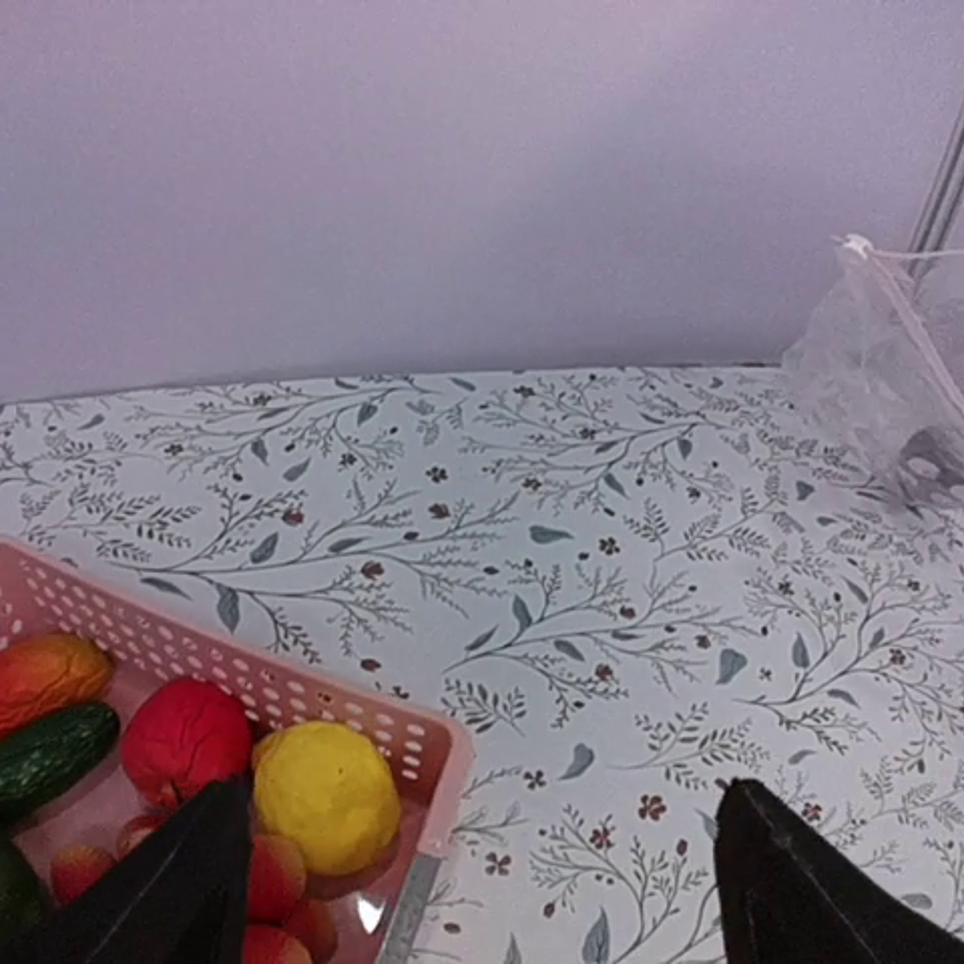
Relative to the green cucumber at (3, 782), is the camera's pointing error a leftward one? no
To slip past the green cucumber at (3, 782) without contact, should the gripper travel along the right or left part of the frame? right
